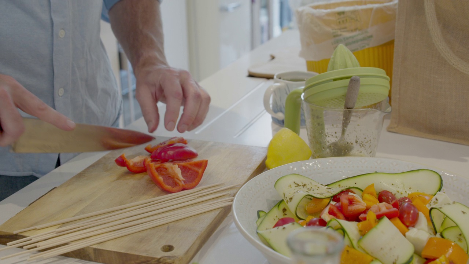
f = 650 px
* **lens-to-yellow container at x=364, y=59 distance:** 115.5cm
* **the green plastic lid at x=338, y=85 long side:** 11.7cm
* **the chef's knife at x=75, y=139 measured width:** 4.2cm
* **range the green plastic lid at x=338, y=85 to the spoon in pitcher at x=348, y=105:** 3.2cm
